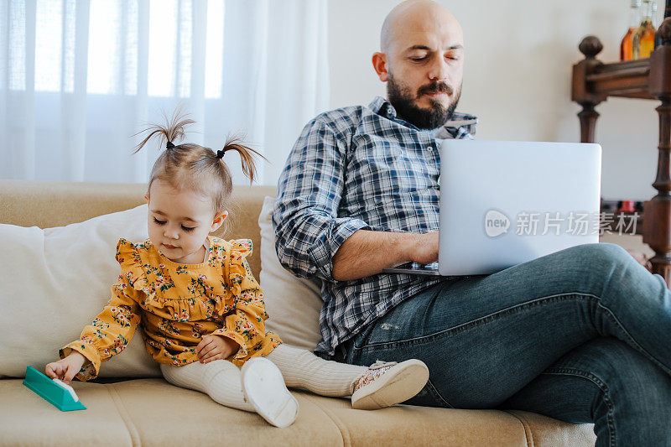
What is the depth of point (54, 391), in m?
1.046
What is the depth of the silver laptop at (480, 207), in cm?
109.3
